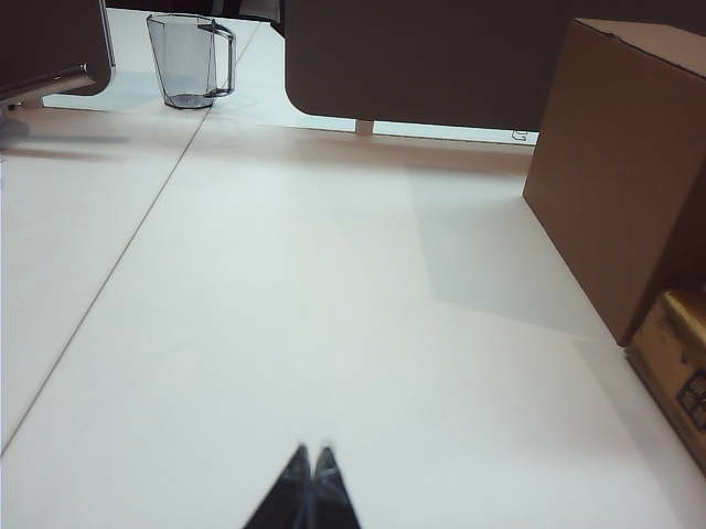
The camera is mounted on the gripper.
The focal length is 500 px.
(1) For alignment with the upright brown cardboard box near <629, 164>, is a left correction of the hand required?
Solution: no
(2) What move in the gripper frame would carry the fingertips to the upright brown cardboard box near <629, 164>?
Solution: right 0.188 m, down 0.027 m, forward 0.271 m
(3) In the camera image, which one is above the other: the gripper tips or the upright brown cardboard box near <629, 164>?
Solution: the upright brown cardboard box near <629, 164>
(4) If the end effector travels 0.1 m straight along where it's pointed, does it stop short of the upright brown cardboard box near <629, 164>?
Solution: yes
